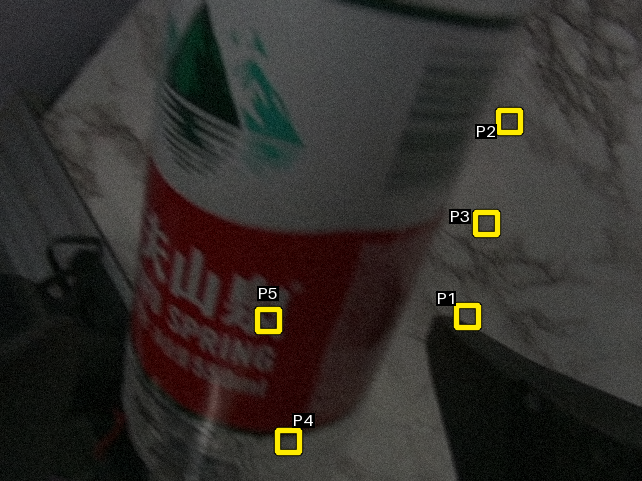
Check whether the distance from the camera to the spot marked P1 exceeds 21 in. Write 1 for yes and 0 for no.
0
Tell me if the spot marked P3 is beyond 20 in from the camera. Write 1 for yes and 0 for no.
0
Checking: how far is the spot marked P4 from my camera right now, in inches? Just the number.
5.0
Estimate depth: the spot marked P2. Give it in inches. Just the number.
13.9
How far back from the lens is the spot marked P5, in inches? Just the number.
4.3
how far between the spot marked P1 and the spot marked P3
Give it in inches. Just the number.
2.1
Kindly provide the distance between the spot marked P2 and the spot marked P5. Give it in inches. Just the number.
11.1
